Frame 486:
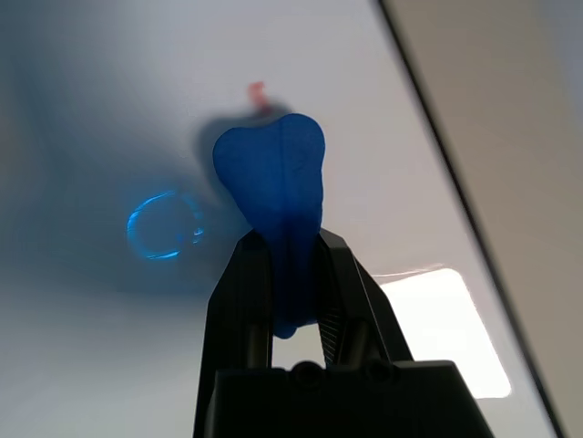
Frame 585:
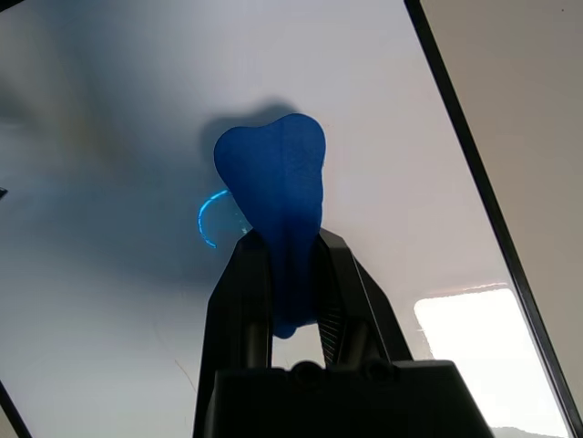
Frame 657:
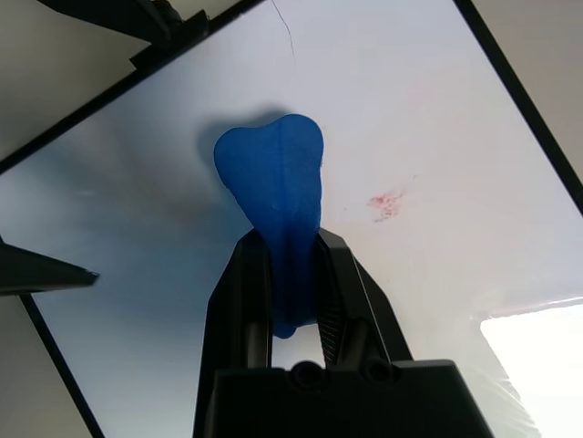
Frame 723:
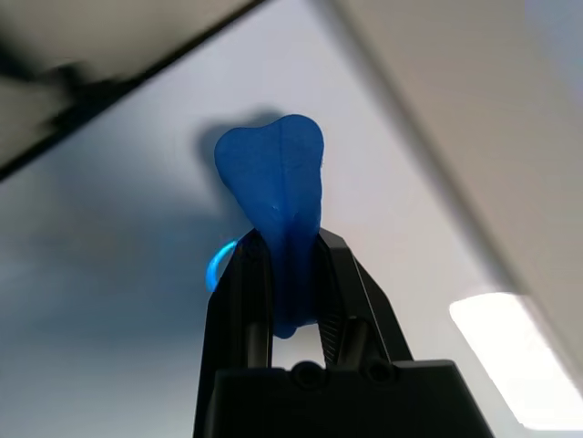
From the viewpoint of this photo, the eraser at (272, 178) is 4.9 inches away.
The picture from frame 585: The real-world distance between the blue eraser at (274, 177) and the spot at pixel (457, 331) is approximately 5.0 inches.
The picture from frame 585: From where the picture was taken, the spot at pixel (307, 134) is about 5.0 inches away.
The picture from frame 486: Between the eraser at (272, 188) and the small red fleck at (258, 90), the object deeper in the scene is the small red fleck.
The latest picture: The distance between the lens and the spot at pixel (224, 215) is 6.1 inches.
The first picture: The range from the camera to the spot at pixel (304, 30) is 5.7 inches.
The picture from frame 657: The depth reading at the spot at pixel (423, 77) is 5.8 inches.
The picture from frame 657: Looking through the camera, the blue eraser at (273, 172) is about 4.9 inches away.
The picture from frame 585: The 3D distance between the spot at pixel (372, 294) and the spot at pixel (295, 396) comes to 1.6 inches.
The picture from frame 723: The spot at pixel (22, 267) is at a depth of 5.9 inches.
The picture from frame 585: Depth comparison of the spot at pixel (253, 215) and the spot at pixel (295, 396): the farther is the spot at pixel (253, 215).
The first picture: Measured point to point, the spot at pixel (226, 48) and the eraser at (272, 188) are 2.5 inches apart.
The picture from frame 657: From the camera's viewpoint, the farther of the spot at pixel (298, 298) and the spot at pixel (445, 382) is the spot at pixel (298, 298).
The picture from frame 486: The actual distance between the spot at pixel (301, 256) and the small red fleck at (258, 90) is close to 2.8 inches.
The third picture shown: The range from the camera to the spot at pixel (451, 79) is 5.9 inches.
